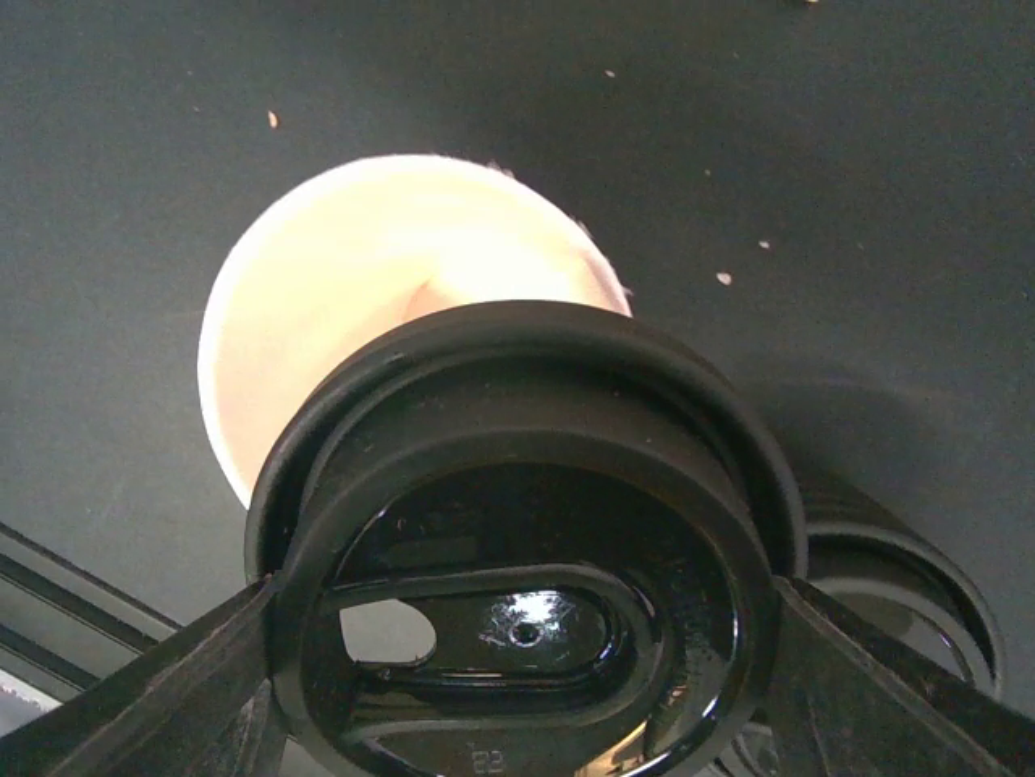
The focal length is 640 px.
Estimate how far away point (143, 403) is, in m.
0.248
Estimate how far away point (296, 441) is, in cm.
9.2
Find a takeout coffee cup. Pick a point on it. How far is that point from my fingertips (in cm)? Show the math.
Where the fingertips would meet: pixel (529, 611), depth ≈ 9.6 cm
Takeout coffee cup: pixel (270, 343), depth ≈ 13.6 cm
Forward = object depth - fingertip depth = 13.6 - 9.6 = 4.0 cm
Right of the fingertips ≈ -5.5 cm
Down from the fingertips ≈ -4.3 cm
Distance = √(forward² + right² + down²) = √(4.0² + (-5.5)² + (-4.3)²) = 8.0 cm
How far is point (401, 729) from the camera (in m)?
0.094
